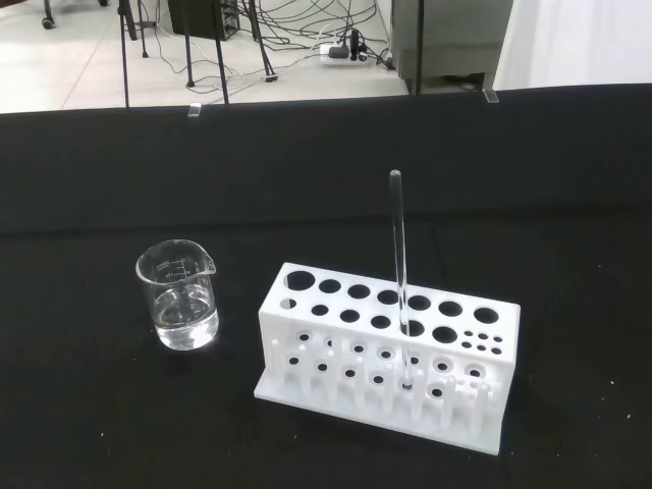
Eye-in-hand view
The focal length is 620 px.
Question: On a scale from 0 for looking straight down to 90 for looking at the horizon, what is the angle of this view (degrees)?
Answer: 50°

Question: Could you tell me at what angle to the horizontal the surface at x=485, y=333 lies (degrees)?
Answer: 5°

